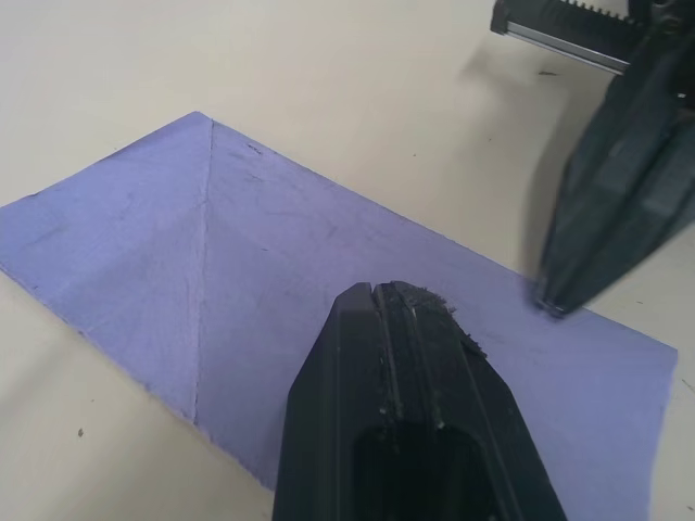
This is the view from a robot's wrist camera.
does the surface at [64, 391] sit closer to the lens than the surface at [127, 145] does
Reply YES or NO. YES
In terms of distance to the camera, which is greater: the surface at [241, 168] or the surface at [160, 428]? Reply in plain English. I'd go with the surface at [241, 168].
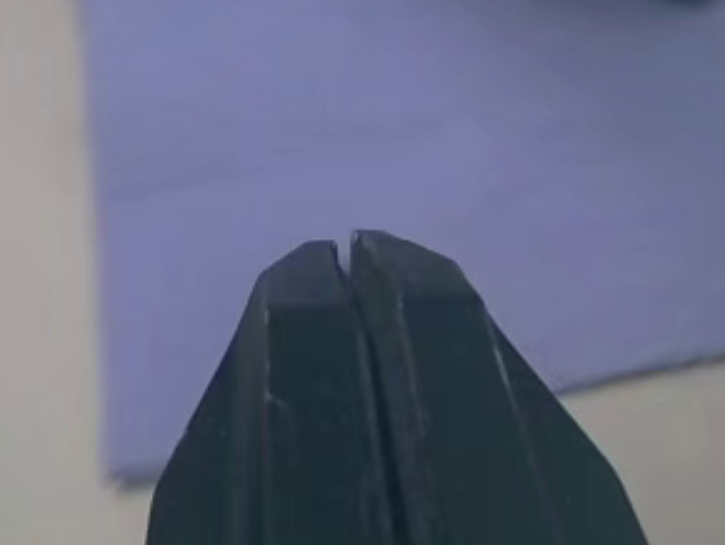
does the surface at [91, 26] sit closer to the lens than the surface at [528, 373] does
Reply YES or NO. NO
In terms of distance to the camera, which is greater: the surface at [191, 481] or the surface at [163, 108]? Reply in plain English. I'd go with the surface at [163, 108].
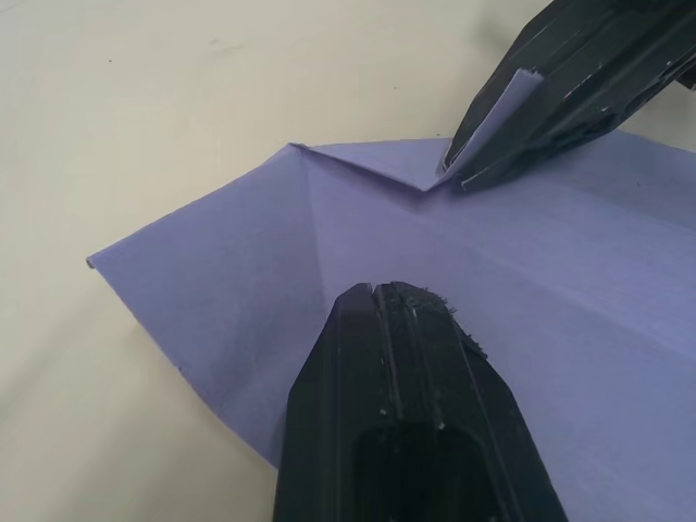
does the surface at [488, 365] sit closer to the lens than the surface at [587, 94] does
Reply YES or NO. YES
